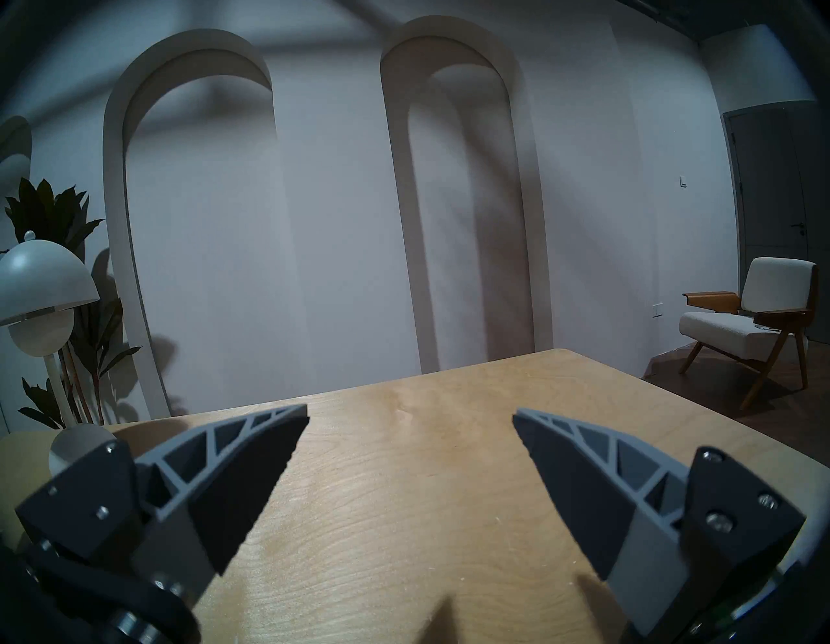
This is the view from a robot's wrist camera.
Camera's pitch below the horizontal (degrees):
12
